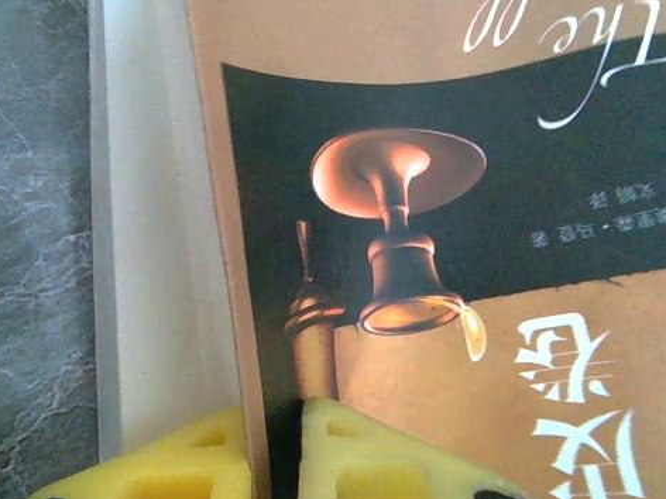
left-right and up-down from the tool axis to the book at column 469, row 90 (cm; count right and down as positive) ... (4.0, -4.6)
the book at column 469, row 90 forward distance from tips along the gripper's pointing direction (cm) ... 5.4
